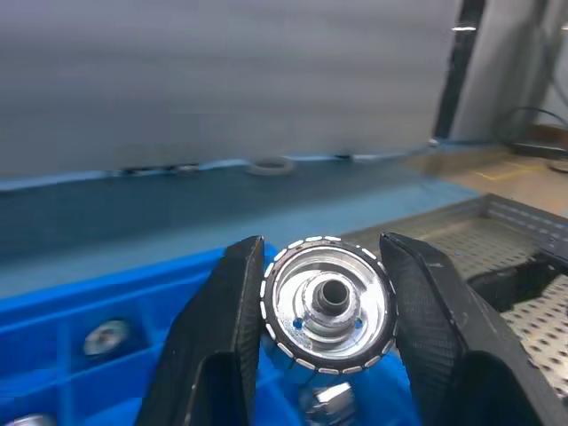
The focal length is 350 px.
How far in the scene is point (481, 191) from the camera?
2.179 ft

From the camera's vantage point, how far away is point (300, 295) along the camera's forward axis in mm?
90

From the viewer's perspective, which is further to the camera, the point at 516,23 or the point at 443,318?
the point at 516,23

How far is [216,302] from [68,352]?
0.737ft

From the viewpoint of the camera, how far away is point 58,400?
0.643ft

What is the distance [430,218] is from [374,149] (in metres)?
0.390

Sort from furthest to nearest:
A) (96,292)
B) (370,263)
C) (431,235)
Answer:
(431,235)
(96,292)
(370,263)

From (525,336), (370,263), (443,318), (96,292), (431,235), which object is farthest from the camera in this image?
(431,235)

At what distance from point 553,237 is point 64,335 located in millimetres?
592

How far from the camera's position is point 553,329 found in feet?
1.040

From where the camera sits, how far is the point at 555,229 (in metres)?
0.482

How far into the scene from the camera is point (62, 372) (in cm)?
21.7

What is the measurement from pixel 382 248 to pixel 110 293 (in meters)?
0.238

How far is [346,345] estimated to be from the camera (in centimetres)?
8.4

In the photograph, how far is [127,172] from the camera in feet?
2.078

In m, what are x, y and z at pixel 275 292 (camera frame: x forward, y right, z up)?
(0.090, -0.002, -0.020)

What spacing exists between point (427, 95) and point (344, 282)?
87.1cm

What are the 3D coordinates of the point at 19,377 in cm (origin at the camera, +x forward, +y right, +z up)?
(21.6, -16.8, -10.4)

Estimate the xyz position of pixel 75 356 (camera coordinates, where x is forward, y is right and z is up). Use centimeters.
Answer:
(23.7, -14.5, -9.9)

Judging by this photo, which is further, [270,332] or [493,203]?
[493,203]

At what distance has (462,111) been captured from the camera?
3.152 feet

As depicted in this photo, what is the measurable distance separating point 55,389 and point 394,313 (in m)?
0.209

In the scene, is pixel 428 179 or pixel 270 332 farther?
pixel 428 179
